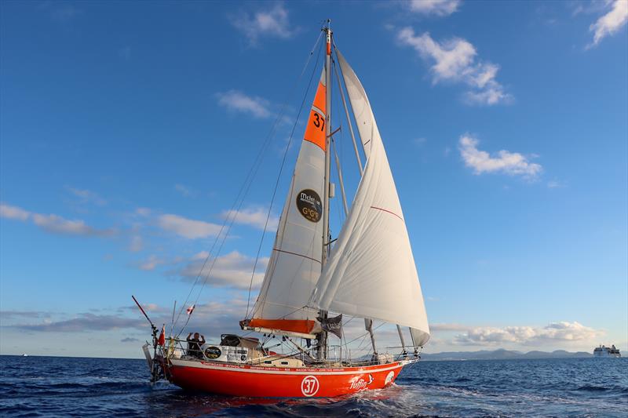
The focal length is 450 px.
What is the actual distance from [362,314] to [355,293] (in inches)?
36.1

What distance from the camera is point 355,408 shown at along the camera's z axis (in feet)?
57.8

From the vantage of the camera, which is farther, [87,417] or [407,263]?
[407,263]

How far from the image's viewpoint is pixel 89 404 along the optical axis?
18.4 meters

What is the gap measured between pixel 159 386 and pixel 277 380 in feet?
33.5

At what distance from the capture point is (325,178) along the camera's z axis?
24031mm

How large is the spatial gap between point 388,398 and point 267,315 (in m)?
7.10

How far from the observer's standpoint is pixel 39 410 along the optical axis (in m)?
16.4

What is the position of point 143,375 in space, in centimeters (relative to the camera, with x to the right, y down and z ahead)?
(-1610, 1570, 4200)

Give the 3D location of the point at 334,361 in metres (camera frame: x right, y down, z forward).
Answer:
(0.97, 7.38, 21.58)

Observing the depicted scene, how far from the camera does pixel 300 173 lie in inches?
947

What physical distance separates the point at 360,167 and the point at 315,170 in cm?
286

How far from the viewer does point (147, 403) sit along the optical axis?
18.5 m

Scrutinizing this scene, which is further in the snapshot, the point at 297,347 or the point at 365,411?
the point at 297,347

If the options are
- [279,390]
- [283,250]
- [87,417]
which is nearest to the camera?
[87,417]

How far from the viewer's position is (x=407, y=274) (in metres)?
21.5

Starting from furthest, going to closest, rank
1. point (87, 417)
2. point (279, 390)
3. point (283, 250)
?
point (283, 250) → point (279, 390) → point (87, 417)

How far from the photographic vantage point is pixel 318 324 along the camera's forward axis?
2258 cm

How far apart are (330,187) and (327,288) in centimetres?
656

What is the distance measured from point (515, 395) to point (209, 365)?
17967 millimetres

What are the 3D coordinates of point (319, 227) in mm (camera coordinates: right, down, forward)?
(273, 966, 23828)

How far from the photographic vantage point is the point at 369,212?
21.2m
